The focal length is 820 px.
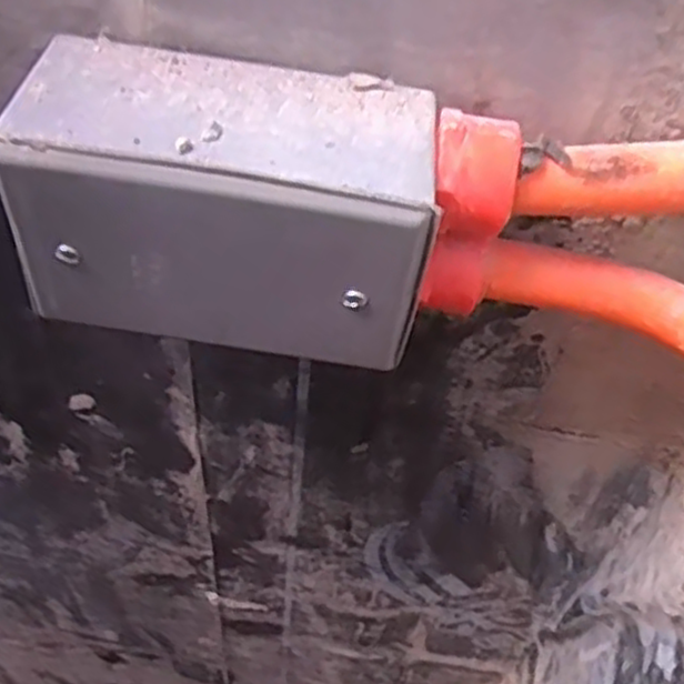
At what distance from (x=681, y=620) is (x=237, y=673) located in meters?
0.478

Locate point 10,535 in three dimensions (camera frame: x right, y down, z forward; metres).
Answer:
(-0.221, 0.129, 0.546)

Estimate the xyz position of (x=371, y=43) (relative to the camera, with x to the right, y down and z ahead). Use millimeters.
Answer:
(8, -84, 235)

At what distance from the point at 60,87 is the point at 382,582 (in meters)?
0.397

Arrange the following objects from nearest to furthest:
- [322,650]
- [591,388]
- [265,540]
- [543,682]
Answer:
[591,388] → [265,540] → [543,682] → [322,650]

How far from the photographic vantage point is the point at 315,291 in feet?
0.779

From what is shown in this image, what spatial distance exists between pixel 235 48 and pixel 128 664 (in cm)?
64.8

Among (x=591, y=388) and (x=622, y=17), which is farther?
(x=591, y=388)

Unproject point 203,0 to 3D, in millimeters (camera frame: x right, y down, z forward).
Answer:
(-38, -94, 230)

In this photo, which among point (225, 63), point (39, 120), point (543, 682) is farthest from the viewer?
point (543, 682)

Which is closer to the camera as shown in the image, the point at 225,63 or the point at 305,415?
the point at 225,63

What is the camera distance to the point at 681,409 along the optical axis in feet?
1.144

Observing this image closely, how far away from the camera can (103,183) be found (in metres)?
0.210

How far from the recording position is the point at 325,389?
372mm

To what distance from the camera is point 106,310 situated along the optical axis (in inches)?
9.95

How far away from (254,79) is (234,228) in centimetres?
4.6

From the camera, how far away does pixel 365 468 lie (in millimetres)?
420

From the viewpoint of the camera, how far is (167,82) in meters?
0.230

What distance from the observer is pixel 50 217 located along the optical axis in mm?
226

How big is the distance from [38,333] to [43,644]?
473 millimetres

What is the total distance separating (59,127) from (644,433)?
0.901 feet

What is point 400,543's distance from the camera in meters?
0.485

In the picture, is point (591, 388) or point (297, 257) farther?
point (591, 388)
